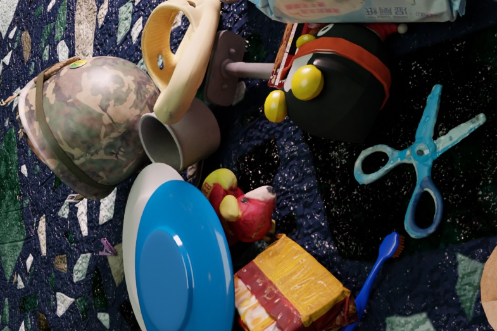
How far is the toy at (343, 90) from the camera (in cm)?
53.8
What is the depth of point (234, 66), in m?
0.658
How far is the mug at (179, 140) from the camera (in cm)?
73.1
